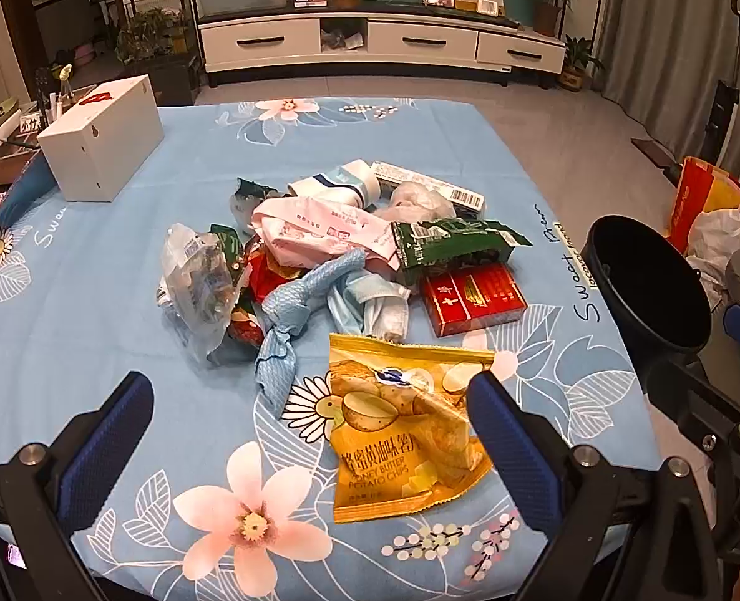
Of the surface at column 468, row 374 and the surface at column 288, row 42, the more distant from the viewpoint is the surface at column 288, row 42.
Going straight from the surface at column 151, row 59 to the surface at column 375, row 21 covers 117 cm.
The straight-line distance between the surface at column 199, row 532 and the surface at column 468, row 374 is 22 cm.
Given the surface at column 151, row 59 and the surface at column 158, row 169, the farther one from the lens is the surface at column 151, row 59.
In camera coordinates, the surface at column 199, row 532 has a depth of 21 cm.
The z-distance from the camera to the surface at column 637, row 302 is 51 cm.
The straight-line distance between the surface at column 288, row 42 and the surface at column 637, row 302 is 181 cm.
